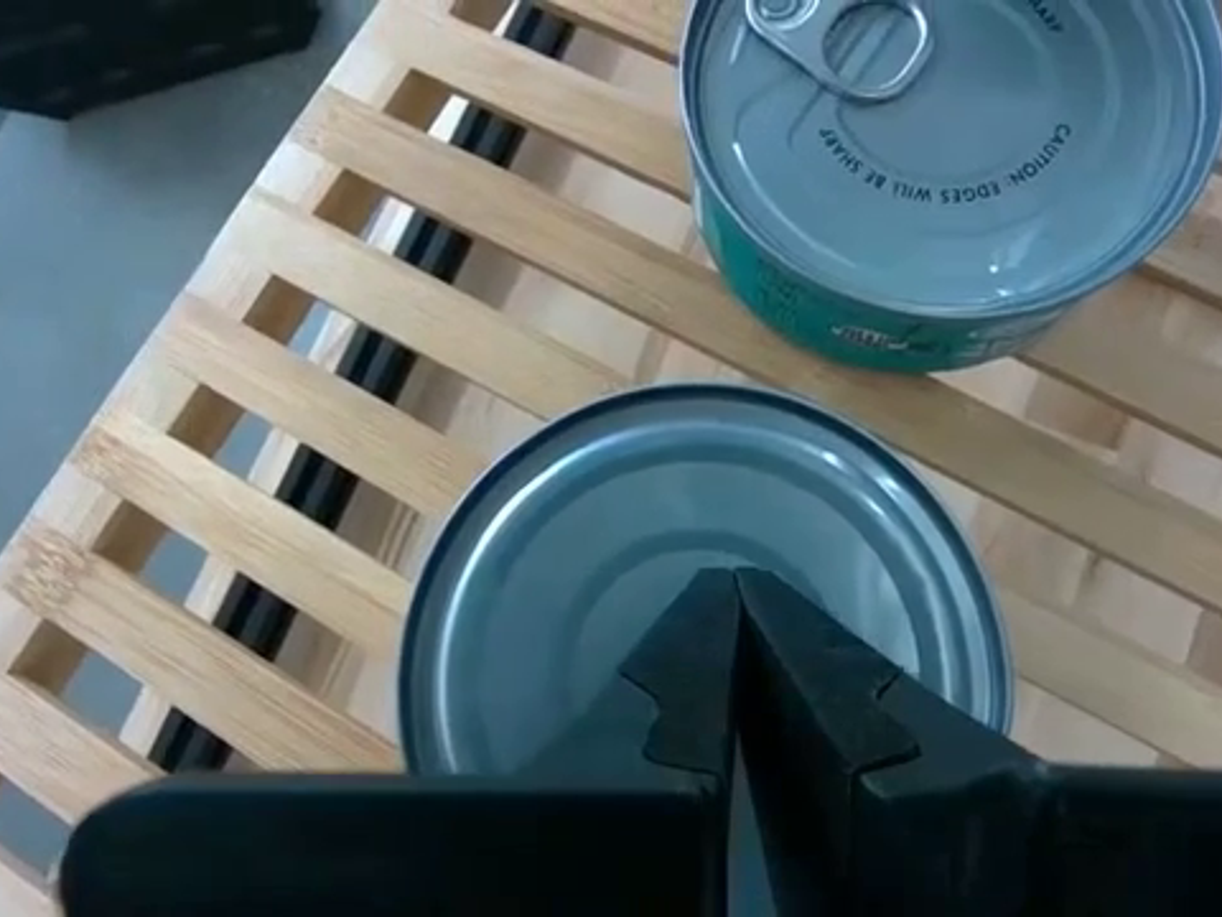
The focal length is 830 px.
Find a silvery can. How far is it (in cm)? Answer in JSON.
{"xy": [584, 561], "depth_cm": 11.8}
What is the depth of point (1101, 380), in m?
0.151
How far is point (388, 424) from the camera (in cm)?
16.0
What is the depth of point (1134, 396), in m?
0.150
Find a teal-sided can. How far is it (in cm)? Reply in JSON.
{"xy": [950, 166], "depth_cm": 12.9}
